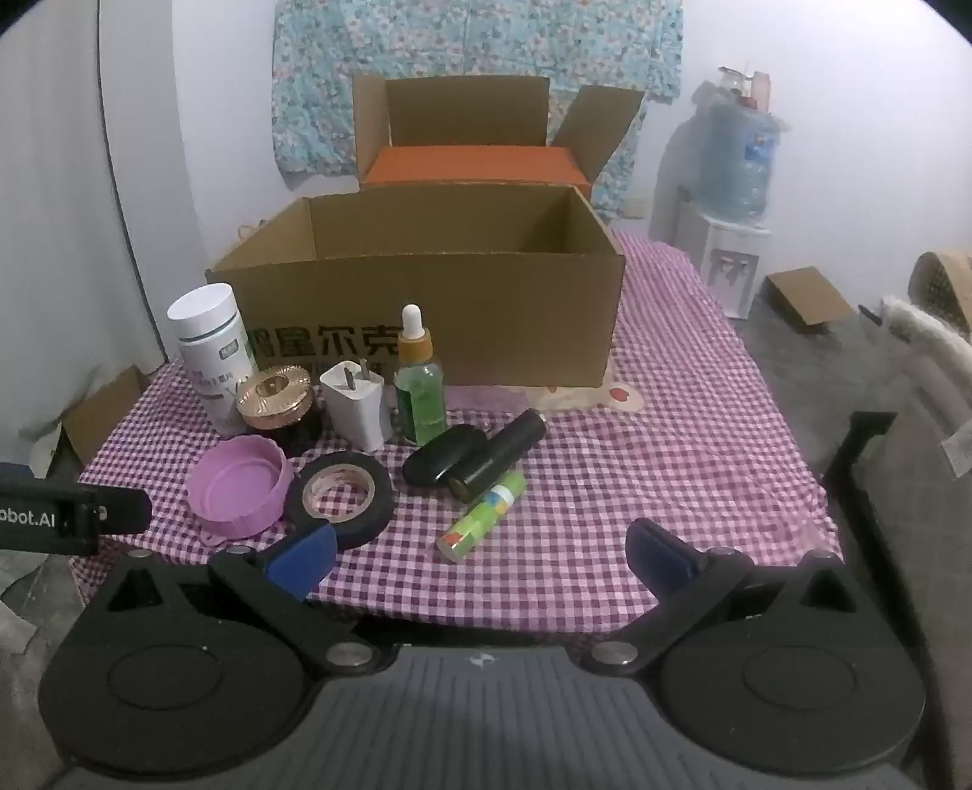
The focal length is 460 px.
Compared to the open cardboard box at [486, 316], is the purple lid more to the left or to the right in this photo?
left
Is the gold-lidded jar found to the left or right of the open cardboard box at [486, 316] in this wrist-cam image?
left
Seen in the photo, is the open cardboard box at [486, 316] positioned left or right of the white bottle at [210, 359]?
right
Compared with the green dropper bottle at [418, 389], is the white bottle at [210, 359] further right or left in the photo?
left
To end up at the white charger, should the white bottle at [210, 359] be nudged left or right?
right
